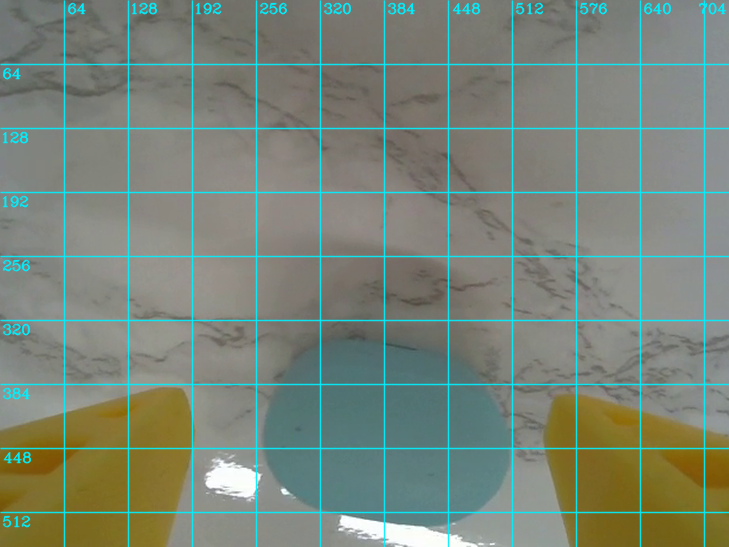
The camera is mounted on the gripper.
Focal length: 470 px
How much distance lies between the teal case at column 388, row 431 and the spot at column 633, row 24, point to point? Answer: Around 4.5 inches.
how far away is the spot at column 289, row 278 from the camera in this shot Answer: Around 4.9 inches.
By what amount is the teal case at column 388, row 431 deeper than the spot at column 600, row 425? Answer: Around 1.6 inches.
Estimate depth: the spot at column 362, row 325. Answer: Around 5.0 inches.
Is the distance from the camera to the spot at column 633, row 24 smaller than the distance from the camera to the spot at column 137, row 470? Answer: No.
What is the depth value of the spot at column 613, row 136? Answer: Around 4.6 inches.
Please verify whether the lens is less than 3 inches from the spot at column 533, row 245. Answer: No.
